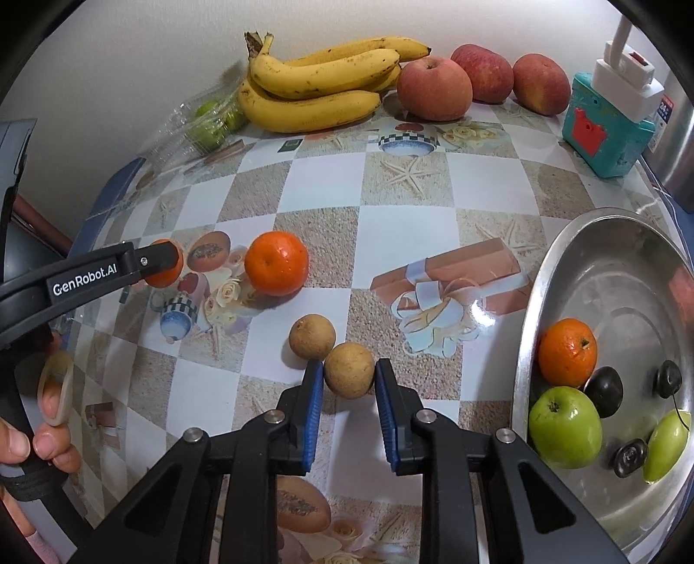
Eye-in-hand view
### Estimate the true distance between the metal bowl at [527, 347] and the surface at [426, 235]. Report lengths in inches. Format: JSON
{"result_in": 3.7}

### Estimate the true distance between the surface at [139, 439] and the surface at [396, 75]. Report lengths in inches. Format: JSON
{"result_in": 17.1}

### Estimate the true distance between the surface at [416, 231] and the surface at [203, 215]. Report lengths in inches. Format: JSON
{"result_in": 7.8}

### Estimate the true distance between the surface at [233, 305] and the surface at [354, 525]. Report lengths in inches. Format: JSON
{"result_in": 6.5}

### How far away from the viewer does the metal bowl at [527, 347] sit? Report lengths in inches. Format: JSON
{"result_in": 3.8}

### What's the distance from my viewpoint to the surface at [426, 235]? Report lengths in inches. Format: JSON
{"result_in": 6.4}

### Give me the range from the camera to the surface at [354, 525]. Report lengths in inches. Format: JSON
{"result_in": 4.3}

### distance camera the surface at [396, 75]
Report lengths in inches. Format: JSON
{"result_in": 8.0}

